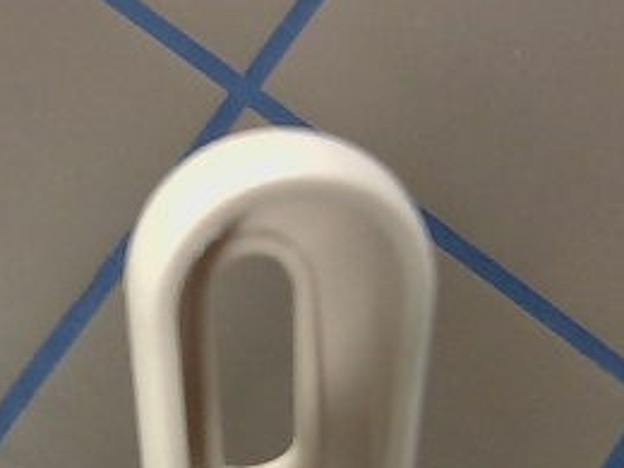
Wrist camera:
Need depth of the spot at pixel (25, 428) from the camera. I need it in centimeters.
Answer: about 46.3 cm
The spot at pixel (534, 195) vs the spot at pixel (315, 212): is the first one nearer the camera?
Answer: no
At what distance from the camera does the spot at pixel (495, 368) appear? I need it in centimeters.
Answer: about 51.5 cm
How far off is the spot at pixel (226, 106) from whoever took this picture? I need it in centimeters.
Answer: about 49.4 cm
